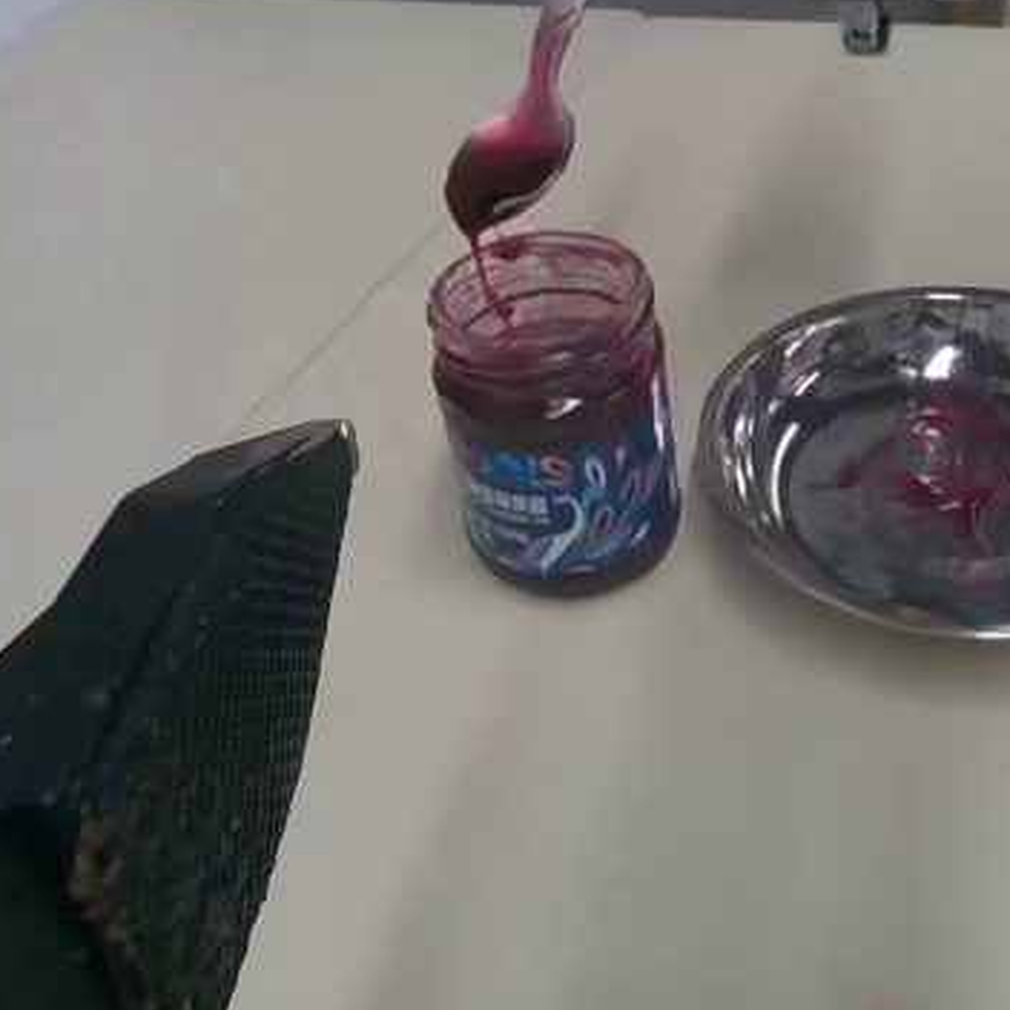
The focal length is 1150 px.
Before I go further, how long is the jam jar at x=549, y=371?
0.090 m.
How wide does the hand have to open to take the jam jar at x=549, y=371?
0.052 m.
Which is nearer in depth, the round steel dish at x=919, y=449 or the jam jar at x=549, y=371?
The jam jar.
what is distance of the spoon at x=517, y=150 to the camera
0.272 m.
